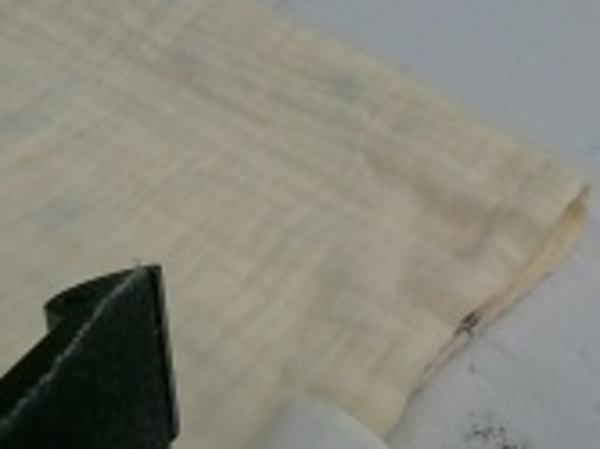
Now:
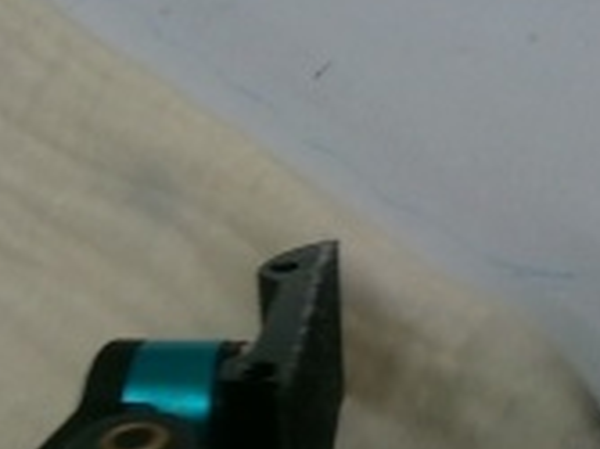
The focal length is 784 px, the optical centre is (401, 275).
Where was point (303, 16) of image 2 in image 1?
[403, 32]
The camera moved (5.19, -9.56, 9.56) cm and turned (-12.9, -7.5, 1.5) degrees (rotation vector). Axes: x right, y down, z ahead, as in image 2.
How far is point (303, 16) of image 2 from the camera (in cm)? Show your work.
Same point in image 1: (403, 32)
Lens distortion: small
Corrected for the turn = (403, 32) rotated by (12.9, 7.5, -1.5) degrees = (503, -185)
Disparity in y = -185 − 16 = -201 px
Pixels from centre = -185 − 275 = -460 px
Depth = (focal length × move down − pixels from centre × move ahead) / disparity = (784 × (-9.56) − (-460) × 9.56) / (-201) = (-7495.04 − (-4397.6)) / (-201) = -3097.44 / (-201) = 15.4 cm
